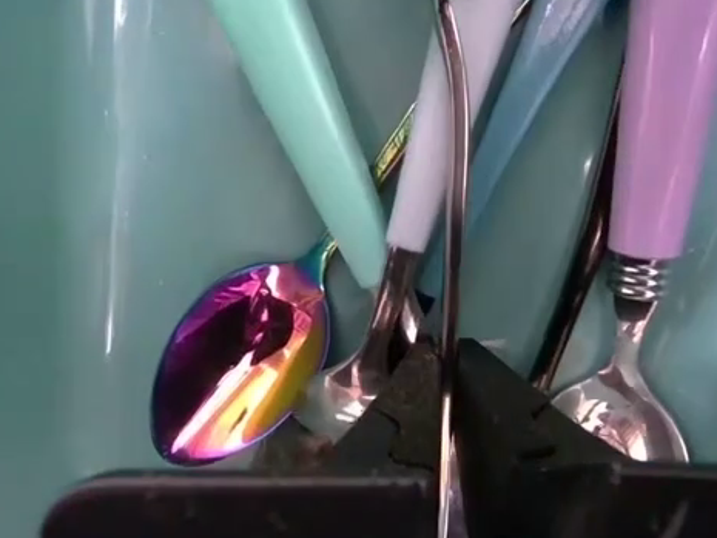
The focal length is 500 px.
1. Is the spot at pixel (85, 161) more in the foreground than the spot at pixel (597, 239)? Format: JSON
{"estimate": false}
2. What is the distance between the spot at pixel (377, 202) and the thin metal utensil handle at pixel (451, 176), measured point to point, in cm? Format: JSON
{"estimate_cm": 1.7}
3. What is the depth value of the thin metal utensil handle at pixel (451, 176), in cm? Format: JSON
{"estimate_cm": 8.8}
